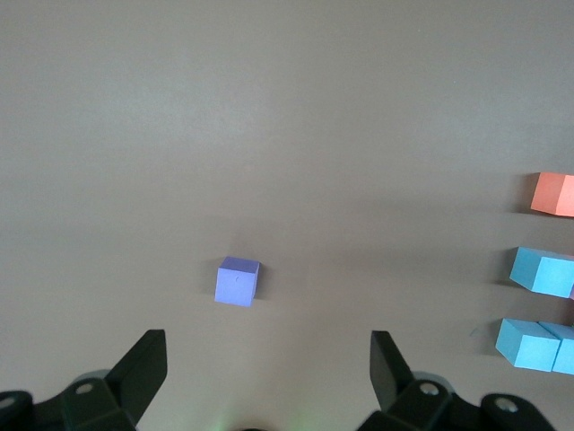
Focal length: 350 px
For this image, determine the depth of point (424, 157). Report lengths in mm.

570 mm

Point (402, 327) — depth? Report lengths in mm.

629 mm

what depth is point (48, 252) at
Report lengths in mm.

627 mm

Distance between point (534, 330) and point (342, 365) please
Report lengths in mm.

334 mm

